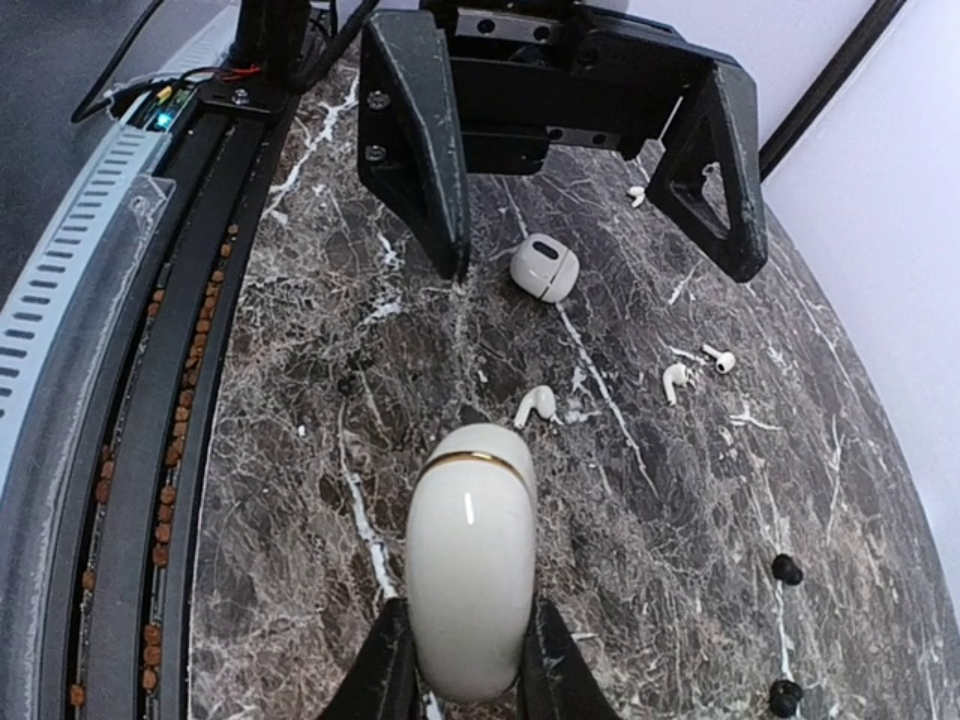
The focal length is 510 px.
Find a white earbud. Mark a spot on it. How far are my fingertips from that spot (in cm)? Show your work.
Where the fingertips would meet: at (467, 622), depth ≈ 9.4 cm
White earbud: at (542, 398), depth ≈ 27.8 cm
Ahead = object depth - fingertip depth = 27.8 - 9.4 = 18.4 cm
Right of the fingertips ≈ 4.1 cm
Down from the fingertips ≈ -3.2 cm
Total distance = √(ahead² + right² + down²) = √(18.4² + 4.1² + (-3.2)²) = 19.1 cm
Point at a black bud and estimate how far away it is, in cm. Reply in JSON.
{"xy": [788, 573], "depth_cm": 27.3}
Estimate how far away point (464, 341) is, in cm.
29.4
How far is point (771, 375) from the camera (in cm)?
41.2
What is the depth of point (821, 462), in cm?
37.2
